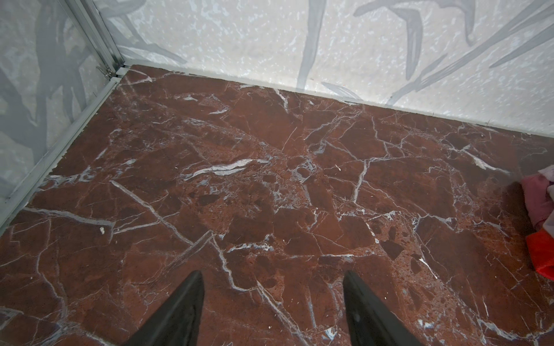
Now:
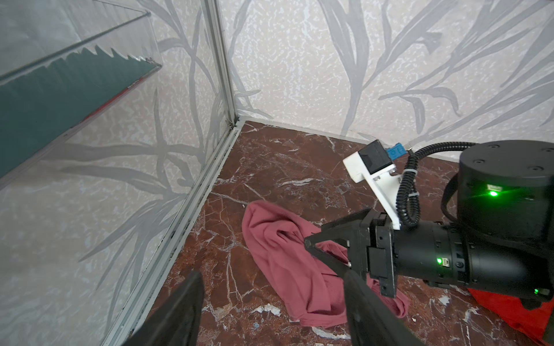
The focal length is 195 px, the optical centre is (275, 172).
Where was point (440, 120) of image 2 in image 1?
[441, 54]
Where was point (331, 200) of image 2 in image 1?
[285, 195]
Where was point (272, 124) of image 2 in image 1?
[183, 71]
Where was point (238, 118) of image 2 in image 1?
[123, 63]
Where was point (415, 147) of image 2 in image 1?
[400, 102]
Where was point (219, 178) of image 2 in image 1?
[53, 175]
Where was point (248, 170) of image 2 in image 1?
[125, 153]
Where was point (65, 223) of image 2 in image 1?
out of view
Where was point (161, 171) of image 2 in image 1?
out of view
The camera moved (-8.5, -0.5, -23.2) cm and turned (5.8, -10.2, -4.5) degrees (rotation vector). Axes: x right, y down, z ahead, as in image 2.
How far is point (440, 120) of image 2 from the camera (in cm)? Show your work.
Same point in image 1: (441, 54)
Lens distortion: small, but non-square pixels can throw off triangulation
Depth ≈ 54.0 cm
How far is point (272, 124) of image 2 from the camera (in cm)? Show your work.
Same point in image 1: (183, 71)
Lens distortion: small, but non-square pixels can throw off triangulation
Depth ≈ 66.1 cm
